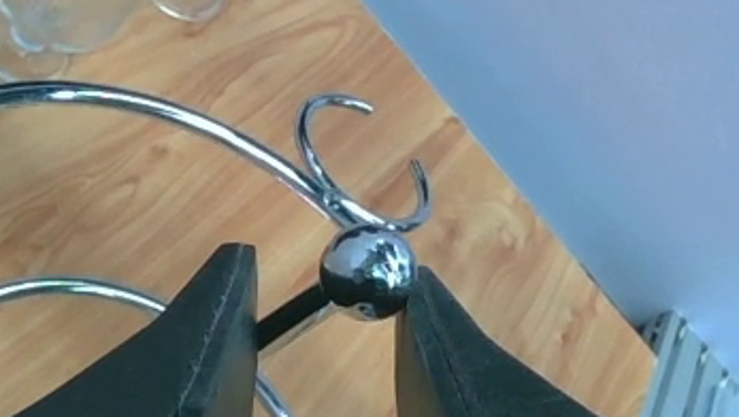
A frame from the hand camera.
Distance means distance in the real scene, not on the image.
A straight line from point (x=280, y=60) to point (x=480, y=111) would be 0.242m long.
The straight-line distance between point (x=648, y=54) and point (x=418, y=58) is 0.195m.
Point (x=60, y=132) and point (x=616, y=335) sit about 0.462m from each other.
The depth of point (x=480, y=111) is 0.805m.
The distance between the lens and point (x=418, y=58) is 0.805m.
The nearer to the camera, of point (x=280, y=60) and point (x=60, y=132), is point (x=60, y=132).
